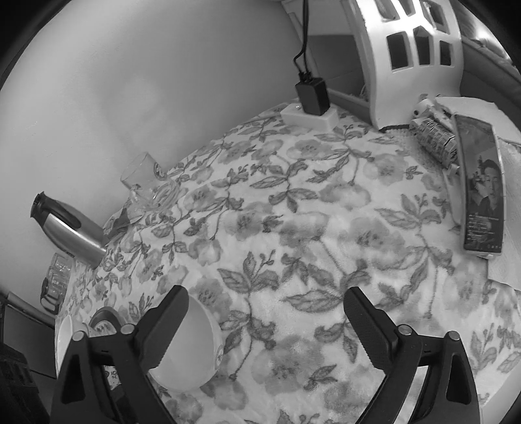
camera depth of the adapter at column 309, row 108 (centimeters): 30.7
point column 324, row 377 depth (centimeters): 14.7
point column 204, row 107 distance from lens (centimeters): 43.2
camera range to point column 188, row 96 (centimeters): 39.5
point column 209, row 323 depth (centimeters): 16.8
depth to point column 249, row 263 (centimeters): 24.4
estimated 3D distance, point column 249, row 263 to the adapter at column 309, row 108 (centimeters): 28.6
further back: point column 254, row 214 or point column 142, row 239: point column 142, row 239
